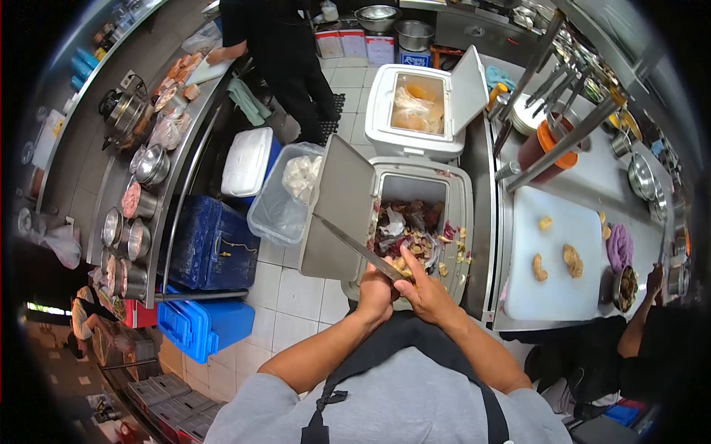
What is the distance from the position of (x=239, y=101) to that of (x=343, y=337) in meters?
1.272

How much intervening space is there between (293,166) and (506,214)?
3.539 ft

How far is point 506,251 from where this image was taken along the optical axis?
1.615 feet

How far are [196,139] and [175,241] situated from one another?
0.551 m

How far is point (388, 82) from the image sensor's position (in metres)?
0.836

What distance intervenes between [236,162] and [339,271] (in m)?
1.110

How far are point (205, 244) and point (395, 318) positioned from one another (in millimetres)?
992

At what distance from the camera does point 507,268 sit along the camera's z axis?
47.9 cm

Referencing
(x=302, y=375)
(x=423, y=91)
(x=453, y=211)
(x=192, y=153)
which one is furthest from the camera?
(x=423, y=91)

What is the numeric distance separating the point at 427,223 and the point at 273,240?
2.579ft

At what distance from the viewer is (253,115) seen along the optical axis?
3.605ft

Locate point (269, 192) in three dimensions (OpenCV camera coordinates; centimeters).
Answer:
(-54.5, -20.7, 126.3)

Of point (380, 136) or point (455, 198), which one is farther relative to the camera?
point (380, 136)

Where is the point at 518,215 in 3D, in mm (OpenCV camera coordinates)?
(398, -29, 479)

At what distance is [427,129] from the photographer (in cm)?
95.5

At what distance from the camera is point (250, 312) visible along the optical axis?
1304mm

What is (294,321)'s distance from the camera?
1.347 m

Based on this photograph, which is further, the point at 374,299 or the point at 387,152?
the point at 387,152

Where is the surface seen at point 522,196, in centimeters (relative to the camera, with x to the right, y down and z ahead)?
(42.8, -8.2, 49.0)

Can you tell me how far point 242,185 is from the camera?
3.891 ft

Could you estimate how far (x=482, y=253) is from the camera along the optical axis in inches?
24.95

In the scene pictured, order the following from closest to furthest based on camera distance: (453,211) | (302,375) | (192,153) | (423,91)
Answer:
1. (302,375)
2. (453,211)
3. (192,153)
4. (423,91)

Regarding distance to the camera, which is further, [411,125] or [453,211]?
[411,125]
